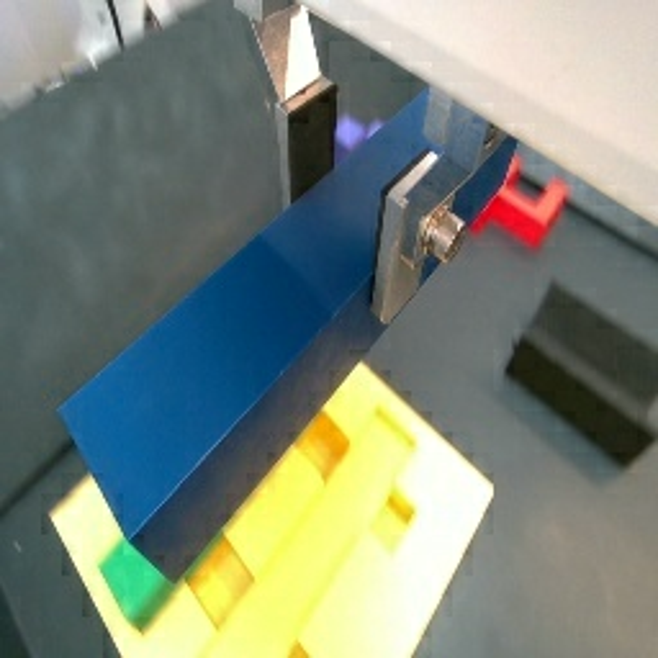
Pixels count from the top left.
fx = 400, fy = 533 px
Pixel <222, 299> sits 12.2 cm from the camera.
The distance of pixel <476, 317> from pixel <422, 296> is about 6.0 cm.
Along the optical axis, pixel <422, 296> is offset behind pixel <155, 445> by 35.5 cm.
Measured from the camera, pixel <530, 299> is 45.1 cm away.
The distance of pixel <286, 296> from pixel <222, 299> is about 1.9 cm.
